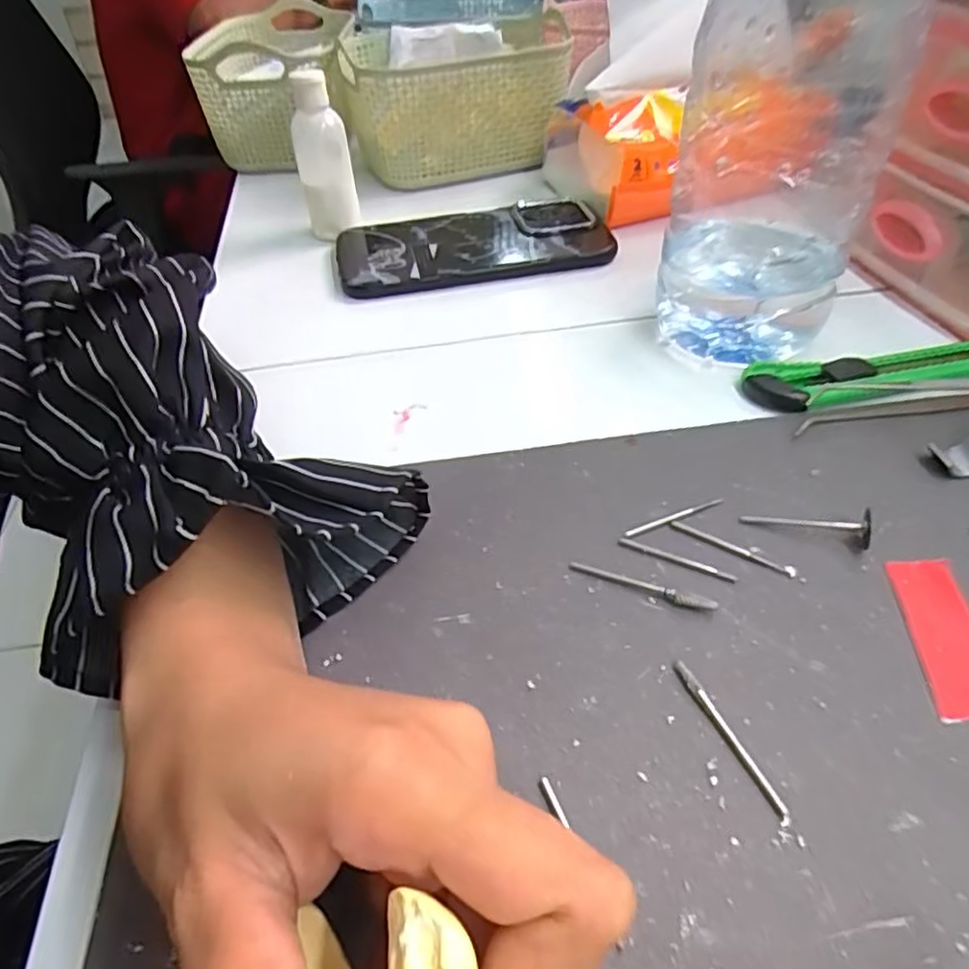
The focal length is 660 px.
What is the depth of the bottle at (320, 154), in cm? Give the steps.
Edge pixels: (305, 67), (335, 239)
Physical span ≈ 11.2 cm
Span in the image = √((335 − 305)² + (239 − 67)²) = 175 px
Depth = focal length × physical span / span in the image = 660 × 11.2 / 175 = 42.2 cm
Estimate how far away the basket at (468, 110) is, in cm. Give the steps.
Edge pixels: (337, 65), (570, 65)
Physical span ≈ 18.1 cm
Span in the image = 570 − 337 = 233 px
Depth = focal length × physical span / span in the image = 660 × 18.1 / 233 = 51.3 cm
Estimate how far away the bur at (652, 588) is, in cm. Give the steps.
Edge pixels: (568, 567), (717, 608)
Physical span ≈ 5.4 cm
Span in the image = √((717 − 568)² + (608 − 567)²) = 155 px
Depth = focal length × physical span / span in the image = 660 × 5.4 / 155 = 23.0 cm
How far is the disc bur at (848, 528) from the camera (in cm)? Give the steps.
Edge pixels: (741, 524), (871, 517)
Physical span ≈ 4.8 cm
Span in the image = √((871 − 741)² + (524 − 517)²) = 130 px
Depth = focal length × physical span / span in the image = 660 × 4.8 / 130 = 24.4 cm
